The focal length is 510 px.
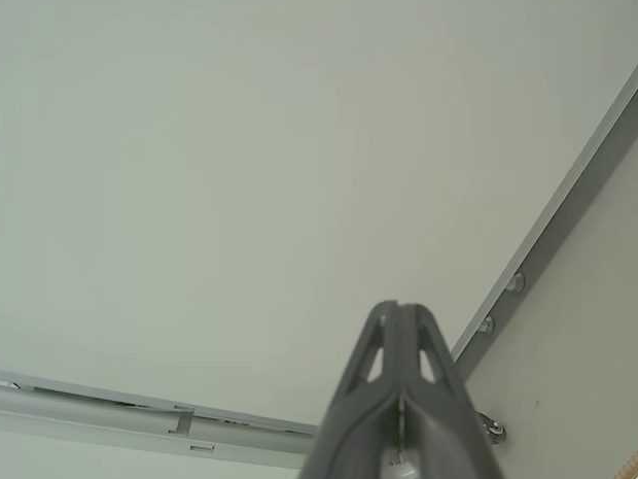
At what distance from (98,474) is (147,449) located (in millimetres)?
70

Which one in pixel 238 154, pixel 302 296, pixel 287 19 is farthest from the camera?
pixel 302 296

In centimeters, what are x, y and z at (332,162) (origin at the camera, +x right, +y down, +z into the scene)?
(1.9, -9.4, 63.2)

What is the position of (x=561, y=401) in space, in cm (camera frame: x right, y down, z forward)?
(31.8, 21.2, 61.3)

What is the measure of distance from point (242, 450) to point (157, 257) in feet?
1.060

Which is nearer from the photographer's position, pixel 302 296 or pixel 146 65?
pixel 146 65

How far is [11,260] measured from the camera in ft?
2.239

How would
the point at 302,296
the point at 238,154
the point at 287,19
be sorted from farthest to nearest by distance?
the point at 302,296 → the point at 238,154 → the point at 287,19

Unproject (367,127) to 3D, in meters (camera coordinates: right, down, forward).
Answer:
(0.060, -0.133, 0.609)

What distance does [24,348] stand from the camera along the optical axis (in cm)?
76.6

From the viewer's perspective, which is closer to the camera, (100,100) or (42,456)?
(100,100)

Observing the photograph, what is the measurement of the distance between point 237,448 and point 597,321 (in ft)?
1.823

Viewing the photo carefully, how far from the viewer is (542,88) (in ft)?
1.890

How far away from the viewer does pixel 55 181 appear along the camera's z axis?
0.633 meters

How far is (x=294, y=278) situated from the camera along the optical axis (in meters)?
0.722

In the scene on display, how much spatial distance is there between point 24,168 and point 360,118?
1.278ft

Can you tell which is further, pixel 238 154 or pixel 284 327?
pixel 284 327

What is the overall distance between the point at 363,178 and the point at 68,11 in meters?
0.353

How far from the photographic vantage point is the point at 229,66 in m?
0.577

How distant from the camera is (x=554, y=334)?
2.191 ft

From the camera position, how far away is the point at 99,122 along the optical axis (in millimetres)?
601

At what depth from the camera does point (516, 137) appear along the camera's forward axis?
61.0 cm

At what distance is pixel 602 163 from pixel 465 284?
25.7 centimetres
